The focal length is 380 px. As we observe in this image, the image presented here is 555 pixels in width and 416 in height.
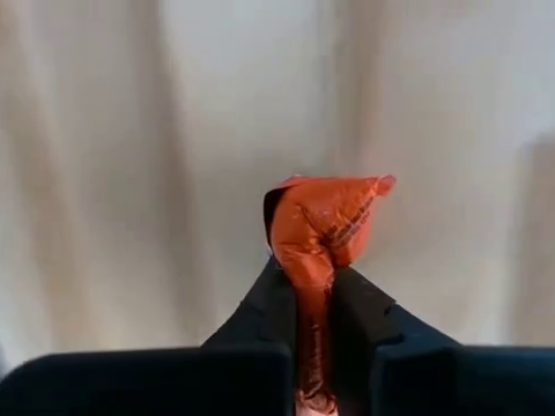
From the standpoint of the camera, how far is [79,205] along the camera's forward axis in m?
0.103

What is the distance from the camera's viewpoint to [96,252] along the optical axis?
108 mm

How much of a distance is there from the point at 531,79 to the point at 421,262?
0.047 meters

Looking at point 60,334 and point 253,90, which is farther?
point 60,334

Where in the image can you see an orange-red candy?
[323,231]

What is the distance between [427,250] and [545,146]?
0.034 m

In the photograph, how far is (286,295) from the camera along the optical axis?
0.078 meters

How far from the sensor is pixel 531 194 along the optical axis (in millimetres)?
86

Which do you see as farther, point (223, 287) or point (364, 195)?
point (223, 287)

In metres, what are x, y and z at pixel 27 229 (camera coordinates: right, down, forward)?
(-0.072, 0.006, 0.108)

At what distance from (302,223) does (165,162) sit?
0.039 metres

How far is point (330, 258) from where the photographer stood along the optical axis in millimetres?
84

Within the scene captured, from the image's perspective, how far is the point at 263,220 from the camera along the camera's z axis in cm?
9.7

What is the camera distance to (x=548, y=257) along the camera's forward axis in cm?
8.9

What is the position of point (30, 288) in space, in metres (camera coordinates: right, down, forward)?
(-0.076, 0.025, 0.116)

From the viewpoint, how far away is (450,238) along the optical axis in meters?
0.092

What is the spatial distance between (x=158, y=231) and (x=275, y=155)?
3.9cm

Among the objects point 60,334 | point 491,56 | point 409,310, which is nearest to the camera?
point 491,56
